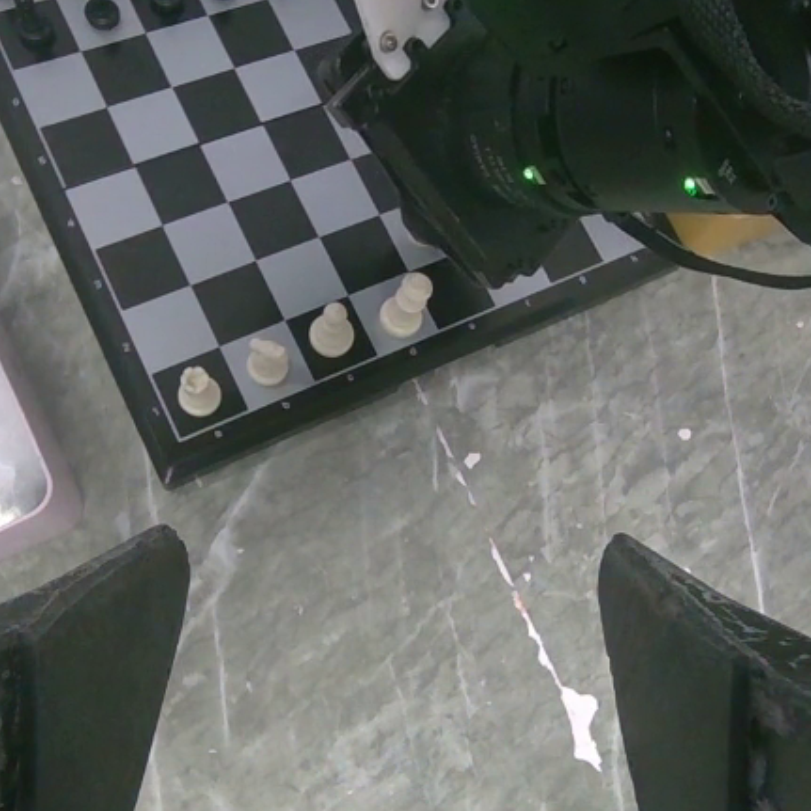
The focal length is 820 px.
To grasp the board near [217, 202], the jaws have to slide left.
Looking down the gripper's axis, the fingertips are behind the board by 9.6 inches.
